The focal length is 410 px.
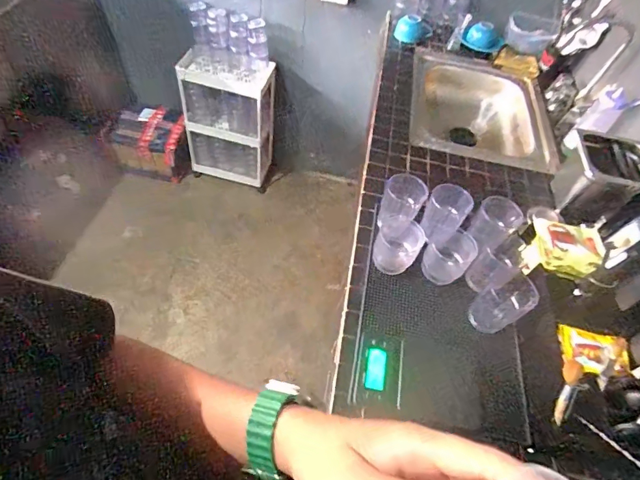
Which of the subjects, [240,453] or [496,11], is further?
[496,11]

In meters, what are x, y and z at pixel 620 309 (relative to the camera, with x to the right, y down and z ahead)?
(0.503, 0.116, 0.678)

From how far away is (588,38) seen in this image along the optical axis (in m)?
1.29

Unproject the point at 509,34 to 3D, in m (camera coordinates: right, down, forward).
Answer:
(0.672, -0.730, 1.438)

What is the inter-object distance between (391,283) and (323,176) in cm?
149.3

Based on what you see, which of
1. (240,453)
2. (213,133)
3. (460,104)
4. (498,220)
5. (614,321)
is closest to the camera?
(240,453)

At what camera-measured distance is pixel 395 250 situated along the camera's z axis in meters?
0.80

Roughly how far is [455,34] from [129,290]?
1.60 m

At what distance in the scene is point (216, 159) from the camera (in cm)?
204.1

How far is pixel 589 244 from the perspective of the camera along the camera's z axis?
2.476 feet

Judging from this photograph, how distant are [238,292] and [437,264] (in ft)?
3.75

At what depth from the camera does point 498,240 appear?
78.3 centimetres

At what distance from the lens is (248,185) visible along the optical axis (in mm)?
2113

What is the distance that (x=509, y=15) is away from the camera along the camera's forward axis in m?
1.43

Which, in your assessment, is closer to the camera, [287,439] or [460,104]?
[287,439]

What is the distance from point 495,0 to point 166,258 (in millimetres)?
1646

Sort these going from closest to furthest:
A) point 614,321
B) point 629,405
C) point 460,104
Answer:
point 629,405, point 614,321, point 460,104

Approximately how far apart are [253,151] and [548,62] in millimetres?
1252

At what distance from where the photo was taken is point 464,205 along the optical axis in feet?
2.71

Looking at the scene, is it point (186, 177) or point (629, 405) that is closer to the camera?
point (629, 405)

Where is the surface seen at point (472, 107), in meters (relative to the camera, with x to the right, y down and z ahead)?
(0.513, -0.445, 1.365)

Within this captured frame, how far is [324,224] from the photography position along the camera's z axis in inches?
78.39

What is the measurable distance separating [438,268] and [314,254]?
1105 mm
